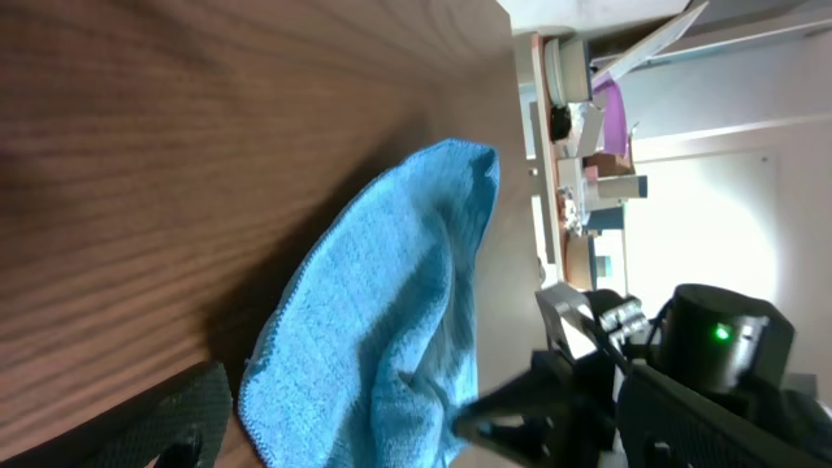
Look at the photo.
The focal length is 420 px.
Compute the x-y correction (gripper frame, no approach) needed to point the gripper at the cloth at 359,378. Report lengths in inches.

Left: 1.3 inches, then down: 4.3 inches

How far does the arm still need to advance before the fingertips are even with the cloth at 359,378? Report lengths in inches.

Roughly 4.3 inches

